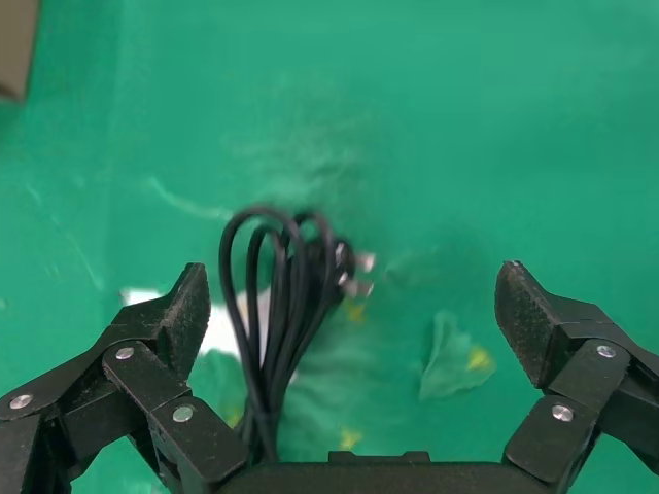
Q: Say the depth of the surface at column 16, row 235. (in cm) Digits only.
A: 26.2
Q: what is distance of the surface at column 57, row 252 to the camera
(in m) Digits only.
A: 0.260
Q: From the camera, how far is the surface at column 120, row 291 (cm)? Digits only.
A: 25.6
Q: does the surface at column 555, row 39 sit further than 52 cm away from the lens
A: No
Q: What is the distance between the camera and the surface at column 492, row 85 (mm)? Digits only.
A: 233
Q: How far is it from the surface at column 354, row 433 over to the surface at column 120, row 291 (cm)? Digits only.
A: 15.4
